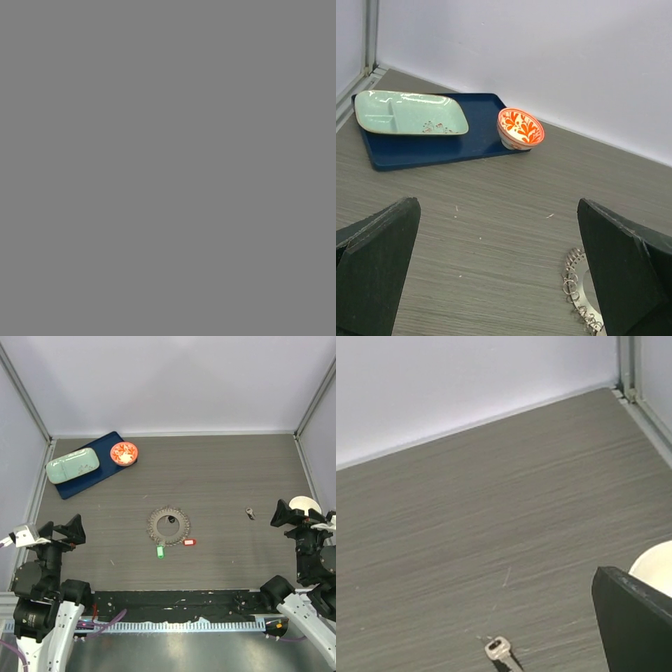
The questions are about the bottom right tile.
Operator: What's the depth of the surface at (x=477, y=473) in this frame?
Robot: 673 mm
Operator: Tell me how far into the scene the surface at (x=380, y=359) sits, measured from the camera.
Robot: 685 mm
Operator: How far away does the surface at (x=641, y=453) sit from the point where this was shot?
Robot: 633 mm
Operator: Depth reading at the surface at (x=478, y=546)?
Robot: 575 mm
